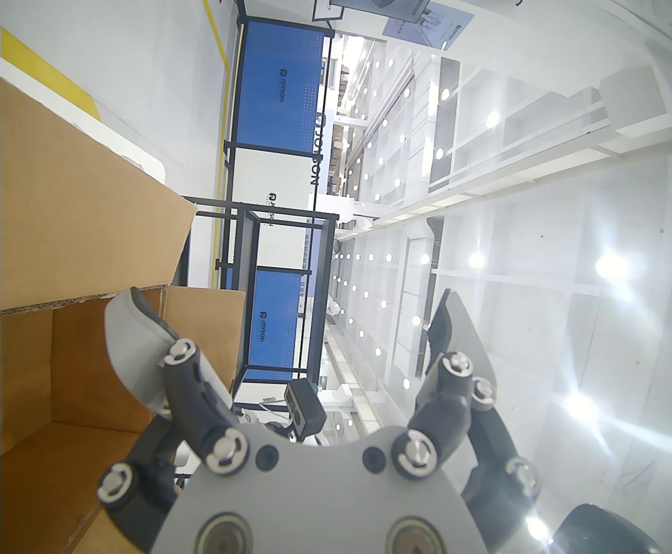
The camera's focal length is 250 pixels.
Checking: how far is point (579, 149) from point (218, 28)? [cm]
473.7 cm

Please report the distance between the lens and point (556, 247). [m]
3.408 m

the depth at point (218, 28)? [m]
2.137 m

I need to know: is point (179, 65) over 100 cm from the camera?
yes

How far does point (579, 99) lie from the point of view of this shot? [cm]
283.2 cm

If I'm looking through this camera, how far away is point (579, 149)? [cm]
323.1 cm

